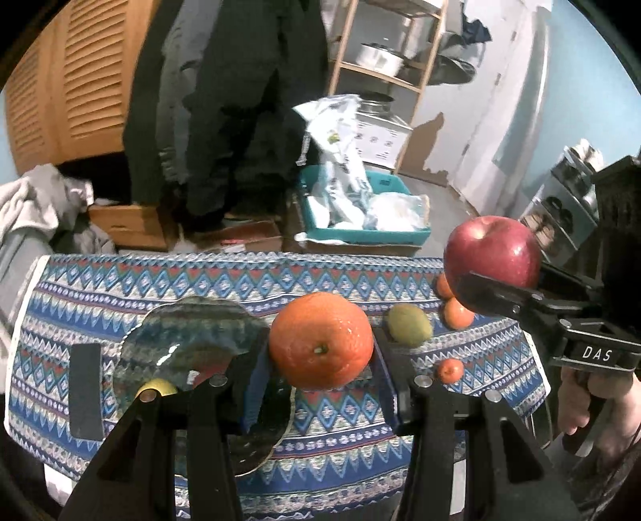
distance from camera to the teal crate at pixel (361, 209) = 63.3 centimetres
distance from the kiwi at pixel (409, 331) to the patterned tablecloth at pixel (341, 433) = 18.1 centimetres
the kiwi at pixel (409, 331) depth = 35.1 centimetres
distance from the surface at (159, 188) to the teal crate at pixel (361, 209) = 53.2 centimetres
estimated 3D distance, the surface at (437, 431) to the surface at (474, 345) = 47.9 centimetres
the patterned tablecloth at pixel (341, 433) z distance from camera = 26.3 centimetres
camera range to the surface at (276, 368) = 10.0 centimetres
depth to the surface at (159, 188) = 50.1 centimetres
